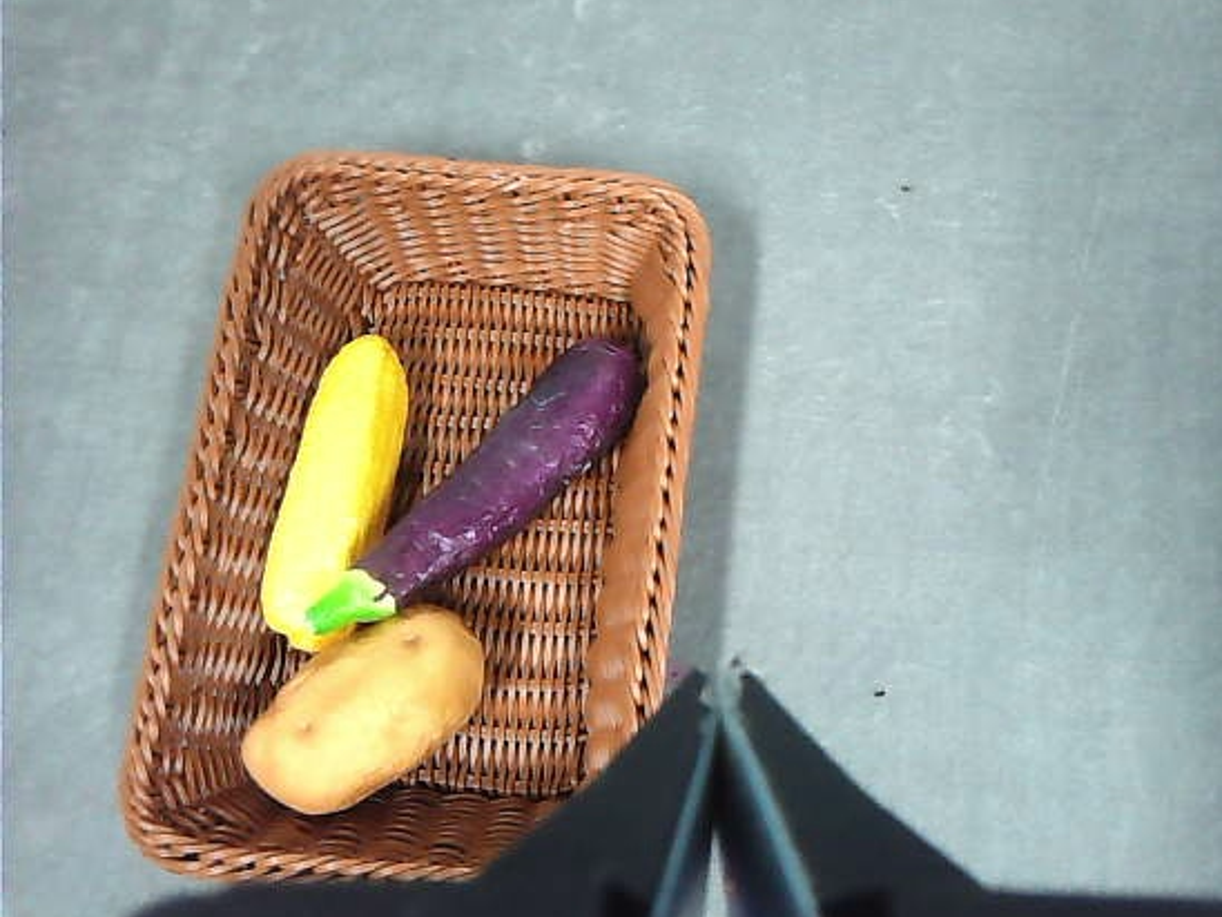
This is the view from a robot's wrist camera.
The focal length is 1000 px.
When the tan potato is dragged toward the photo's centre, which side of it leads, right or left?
right
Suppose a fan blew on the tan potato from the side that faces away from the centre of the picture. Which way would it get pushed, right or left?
right
